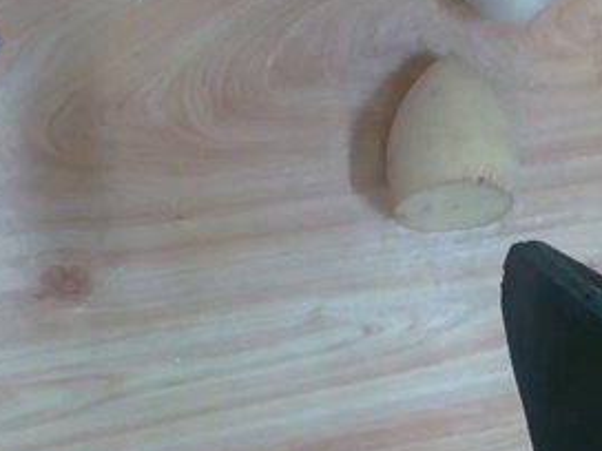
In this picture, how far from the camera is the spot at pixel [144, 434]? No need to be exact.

Roughly 32 centimeters from the viewpoint.

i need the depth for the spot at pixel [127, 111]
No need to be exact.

About 30 centimeters.

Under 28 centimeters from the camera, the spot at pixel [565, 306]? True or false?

true

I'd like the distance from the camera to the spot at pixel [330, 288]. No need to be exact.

Looks like 32 centimeters.

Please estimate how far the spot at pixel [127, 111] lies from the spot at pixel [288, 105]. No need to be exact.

Around 5 centimeters.

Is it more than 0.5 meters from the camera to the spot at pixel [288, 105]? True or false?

false

